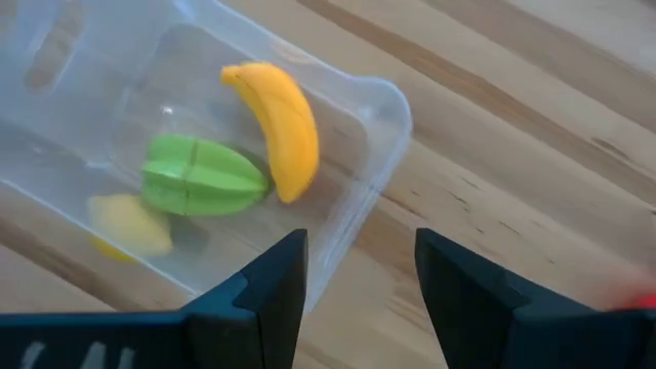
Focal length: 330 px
depth at the yellow banana seen at column 277, row 122 ... 21.1 cm
the spot at pixel column 148, row 297 camera depth ... 25.2 cm
the spot at pixel column 636, row 19 camera range ... 23.3 cm
the spot at pixel column 602, row 282 z-depth ... 23.9 cm
the spot at pixel column 558, row 99 depth (from camera) ... 23.7 cm
depth to the spot at pixel column 259, row 214 ... 24.7 cm
